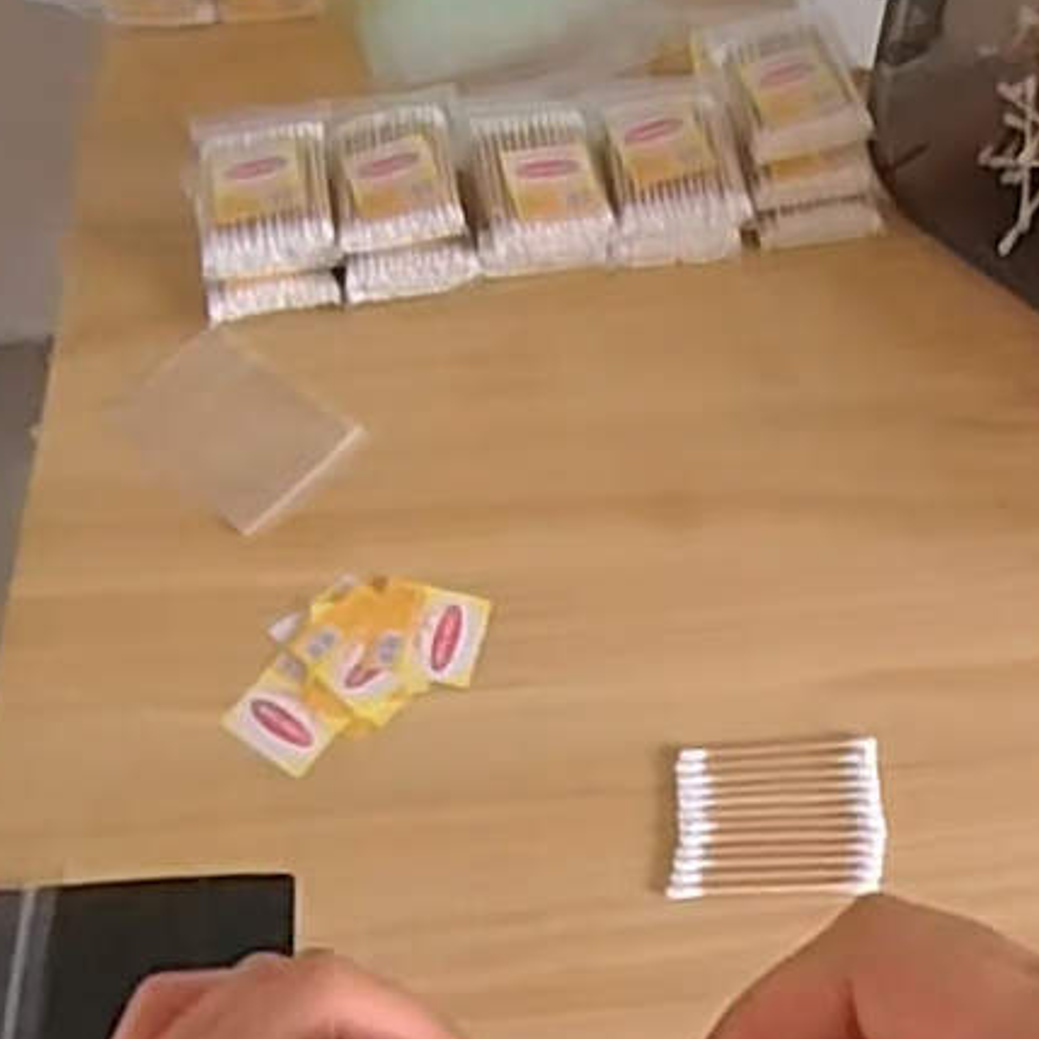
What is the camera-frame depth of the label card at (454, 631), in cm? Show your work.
Opposite edges: (454, 590), (454, 689)
Physical size parallel to the image plane ~ 3.8 cm
Size in the image = 689 - 590 = 99 px
Focal length ~ 1540 px
Depth = focal length * physical size / size in the image = 1540 * 3.8 / 99 = 59.1 cm
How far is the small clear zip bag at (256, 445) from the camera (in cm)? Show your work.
Opposite edges: (161, 362), (307, 496)
Physical size parallel to the image plane ~ 8.4 cm
Size in the image = sqrt((307 - 161)**2 + (496 - 362)**2) = 198 px
Depth = focal length * physical size / size in the image = 1540 * 8.4 / 198 = 65.3 cm
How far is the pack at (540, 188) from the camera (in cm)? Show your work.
Opposite edges: (540, 100), (540, 274)
Physical size parallel to the image plane ~ 8.0 cm
Size in the image = 274 - 100 = 174 px
Depth = focal length * physical size / size in the image = 1540 * 8.0 / 174 = 70.8 cm
